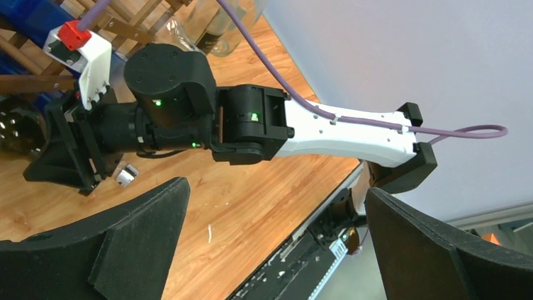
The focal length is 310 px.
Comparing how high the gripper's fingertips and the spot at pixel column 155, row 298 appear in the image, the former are higher.
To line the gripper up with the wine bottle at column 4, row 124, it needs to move 11.4 in to the left.
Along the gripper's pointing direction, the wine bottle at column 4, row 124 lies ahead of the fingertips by 5.2 in.
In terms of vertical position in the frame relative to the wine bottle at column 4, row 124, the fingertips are further down.
